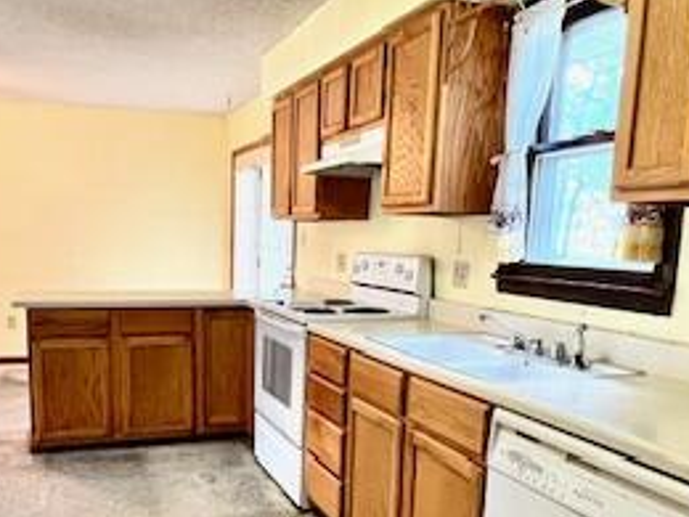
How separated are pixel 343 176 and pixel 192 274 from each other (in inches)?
136

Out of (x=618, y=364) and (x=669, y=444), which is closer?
(x=669, y=444)

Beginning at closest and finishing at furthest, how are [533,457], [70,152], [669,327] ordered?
[533,457] < [669,327] < [70,152]

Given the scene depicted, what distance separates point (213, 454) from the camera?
12.8 ft

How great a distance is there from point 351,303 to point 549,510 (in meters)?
2.23

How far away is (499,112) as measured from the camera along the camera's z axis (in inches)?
107

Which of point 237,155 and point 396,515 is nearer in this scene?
point 396,515

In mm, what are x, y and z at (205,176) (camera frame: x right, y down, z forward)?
(-1385, -754, 6853)

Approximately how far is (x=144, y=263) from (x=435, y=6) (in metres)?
4.63

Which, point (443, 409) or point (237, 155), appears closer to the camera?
point (443, 409)

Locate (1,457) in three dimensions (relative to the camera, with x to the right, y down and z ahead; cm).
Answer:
(-195, 113, 367)

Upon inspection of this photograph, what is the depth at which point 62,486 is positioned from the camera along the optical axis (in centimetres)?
330

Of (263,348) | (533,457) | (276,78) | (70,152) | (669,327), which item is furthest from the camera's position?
(70,152)

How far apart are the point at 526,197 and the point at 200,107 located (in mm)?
4545

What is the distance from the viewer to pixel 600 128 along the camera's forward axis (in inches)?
96.1

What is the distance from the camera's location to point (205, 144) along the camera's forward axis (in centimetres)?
686

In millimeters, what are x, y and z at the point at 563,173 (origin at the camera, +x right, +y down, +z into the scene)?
(761, -278, 2591)

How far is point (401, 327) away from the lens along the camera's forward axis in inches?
115

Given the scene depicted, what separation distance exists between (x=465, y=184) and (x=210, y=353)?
2065mm

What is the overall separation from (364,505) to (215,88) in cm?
404

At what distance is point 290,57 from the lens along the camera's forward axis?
173 inches

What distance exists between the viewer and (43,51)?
453 cm

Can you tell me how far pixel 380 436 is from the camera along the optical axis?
2412 millimetres
